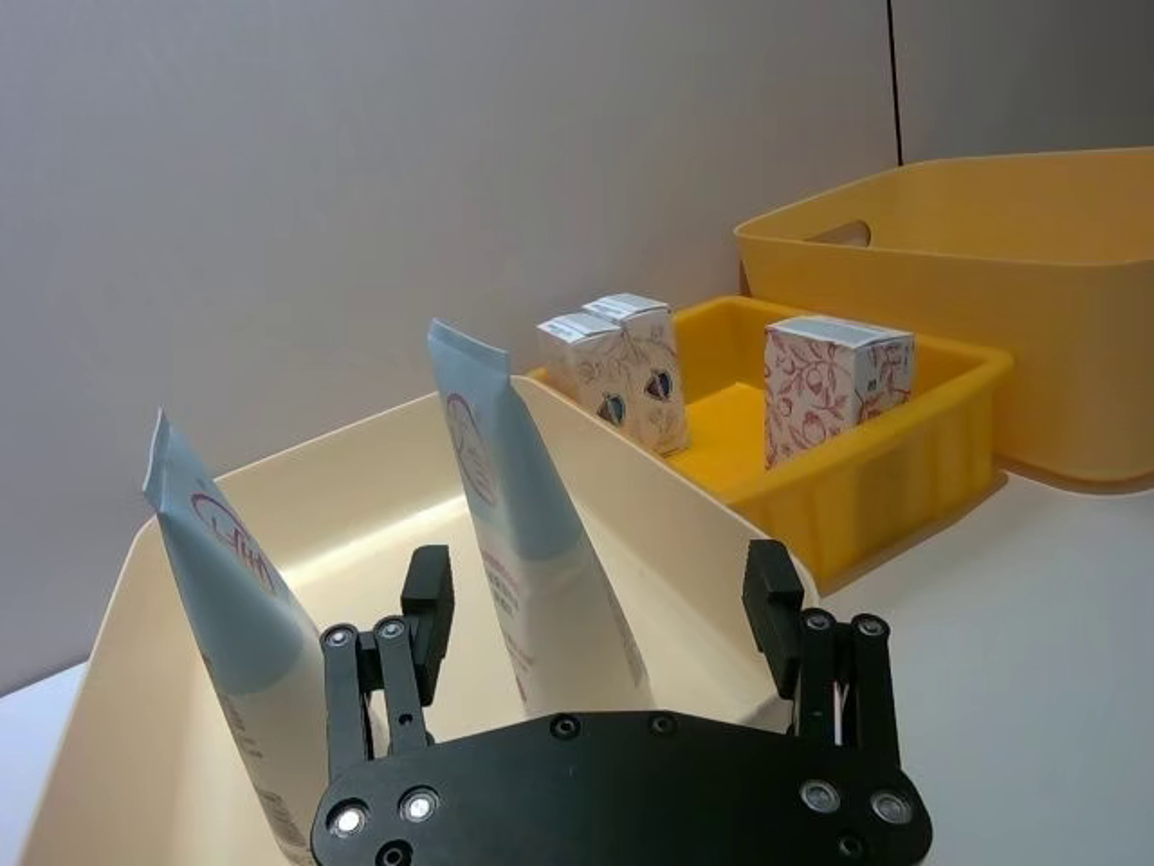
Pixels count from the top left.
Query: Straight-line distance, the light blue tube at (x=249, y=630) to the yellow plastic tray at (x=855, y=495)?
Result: about 25.3 centimetres
